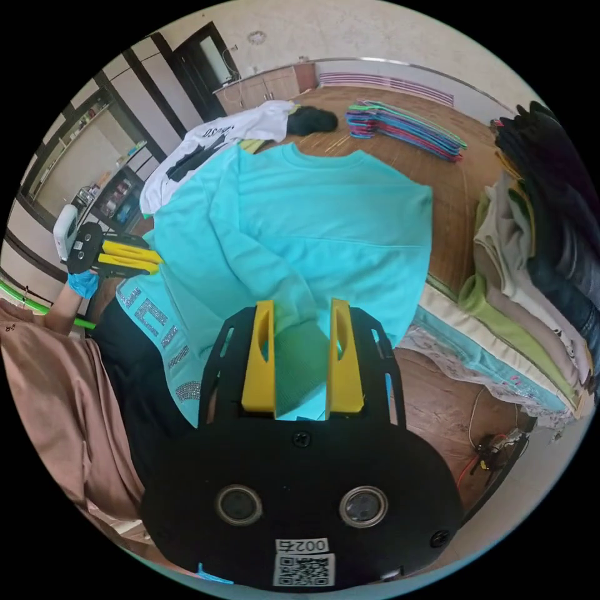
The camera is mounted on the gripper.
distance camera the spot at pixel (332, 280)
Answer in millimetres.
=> It's 252 millimetres away.
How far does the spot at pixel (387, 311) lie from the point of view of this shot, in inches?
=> Somewhere near 8.7 inches.
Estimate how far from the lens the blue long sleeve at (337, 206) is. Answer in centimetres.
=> 29.3 centimetres from the camera.
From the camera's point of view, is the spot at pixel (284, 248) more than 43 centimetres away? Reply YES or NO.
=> NO.
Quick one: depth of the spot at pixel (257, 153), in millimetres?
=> It's roughly 457 millimetres from the lens.
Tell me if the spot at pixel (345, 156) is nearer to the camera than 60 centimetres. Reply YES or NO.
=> YES.
